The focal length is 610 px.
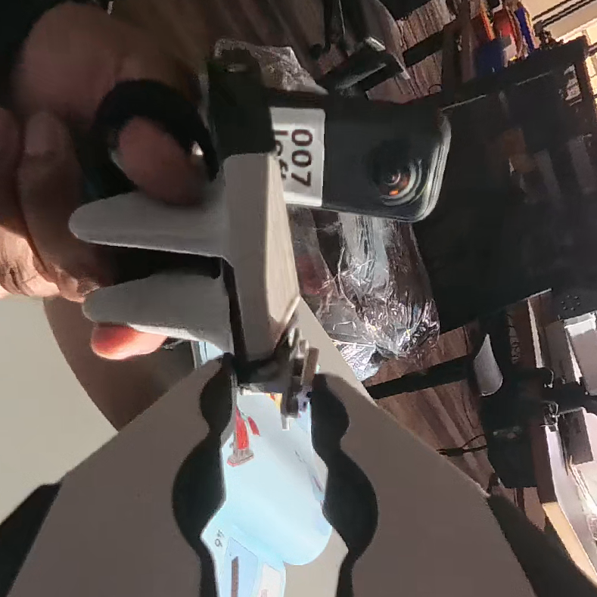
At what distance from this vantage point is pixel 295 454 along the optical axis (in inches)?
14.42

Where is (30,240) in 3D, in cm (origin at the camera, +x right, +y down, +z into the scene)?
(-9.0, -1.7, 20.8)

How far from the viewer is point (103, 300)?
194 mm

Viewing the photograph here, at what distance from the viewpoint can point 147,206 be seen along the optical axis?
0.594 ft

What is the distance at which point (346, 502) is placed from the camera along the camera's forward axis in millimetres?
100

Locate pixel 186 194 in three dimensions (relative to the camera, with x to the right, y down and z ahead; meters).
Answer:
(-0.033, -0.027, 0.181)

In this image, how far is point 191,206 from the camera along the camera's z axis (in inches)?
7.11

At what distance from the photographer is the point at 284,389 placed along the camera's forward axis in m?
0.141

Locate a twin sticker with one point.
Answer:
(296, 169)

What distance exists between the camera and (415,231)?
135.7cm

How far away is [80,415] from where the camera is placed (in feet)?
0.878
